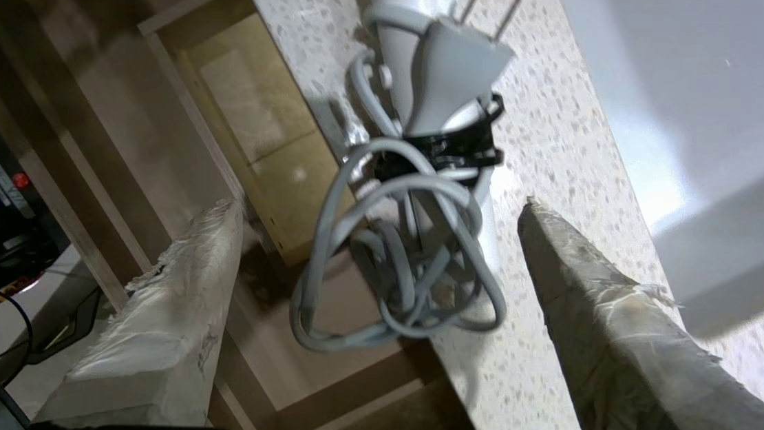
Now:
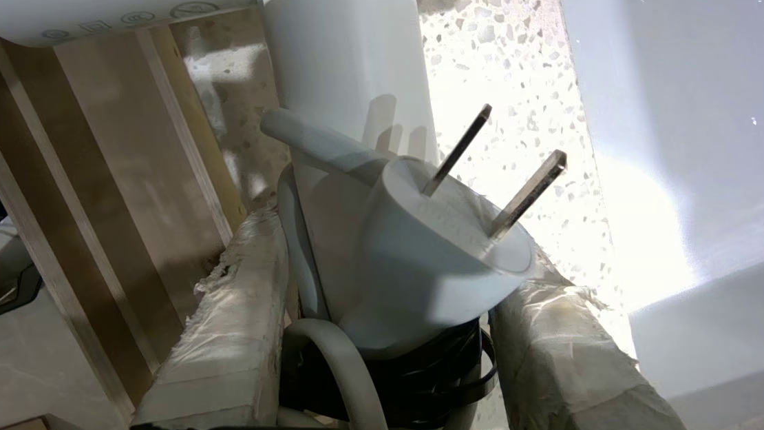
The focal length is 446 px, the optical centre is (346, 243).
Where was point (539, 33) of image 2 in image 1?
[543, 10]
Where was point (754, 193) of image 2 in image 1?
[737, 123]
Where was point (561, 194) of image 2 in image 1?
[578, 130]
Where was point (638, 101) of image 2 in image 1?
[624, 59]
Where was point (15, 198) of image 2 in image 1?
[79, 232]
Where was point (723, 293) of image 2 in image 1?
[725, 212]
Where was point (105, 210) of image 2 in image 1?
[151, 236]
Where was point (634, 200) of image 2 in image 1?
[634, 144]
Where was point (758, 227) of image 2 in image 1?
[746, 152]
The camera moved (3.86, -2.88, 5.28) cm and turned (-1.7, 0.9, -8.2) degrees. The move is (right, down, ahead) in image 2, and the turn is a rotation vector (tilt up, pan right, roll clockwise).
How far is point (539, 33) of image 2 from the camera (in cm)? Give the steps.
In image 1: (543, 10)
Lens distortion: small
With the camera's turn undone = (543, 10) rotated by (1.7, -0.9, 8.2) degrees = (570, 25)
Shift in x = 570 - 539 = 31 px
Pixels from centre = 570 - 346 = 224 px
Depth = (focal length * move right - pixels from centre * move ahead) / shift = (446 * 3.86 - 224 * 5.28) / 31 = (1721.56 - 1182.72) / 31 = 538.84 / 31 = 17.4 cm
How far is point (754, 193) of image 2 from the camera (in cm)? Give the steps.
In image 1: (737, 123)
Lens distortion: small
With the camera's turn undone = (737, 123) rotated by (1.7, -0.9, 8.2) degrees = (741, 167)
Shift in y = 167 - 193 = -26 px
Pixels from centre = 167 - 243 = -76 px
Depth = (focal length * move down - pixels from centre * move ahead) / shift = (446 * (-2.88) - (-76) * 5.28) / (-26) = (-1284.48 - (-401.28)) / (-26) = -883.2 / (-26) = 34.0 cm
